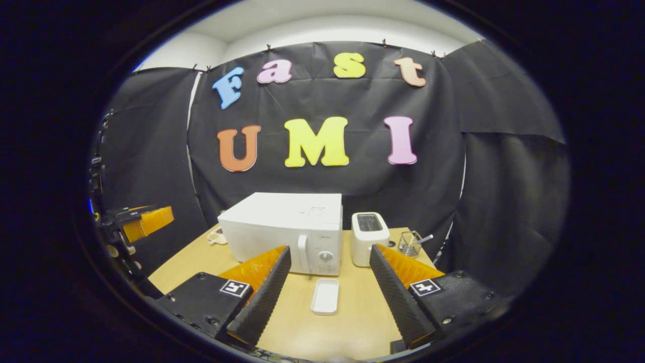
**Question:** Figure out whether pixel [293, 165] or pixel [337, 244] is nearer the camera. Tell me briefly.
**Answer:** Pretty sure it's pixel [337, 244].

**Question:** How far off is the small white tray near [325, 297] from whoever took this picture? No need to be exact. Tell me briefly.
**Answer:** The depth is 0.39 metres.

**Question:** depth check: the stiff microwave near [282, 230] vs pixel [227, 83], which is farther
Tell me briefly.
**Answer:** Pixel [227, 83] is the more distant one.

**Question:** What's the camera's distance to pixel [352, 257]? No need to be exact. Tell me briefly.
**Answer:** About 0.57 metres.

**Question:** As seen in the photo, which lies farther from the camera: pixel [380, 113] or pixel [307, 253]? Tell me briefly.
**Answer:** Pixel [380, 113] is more distant.

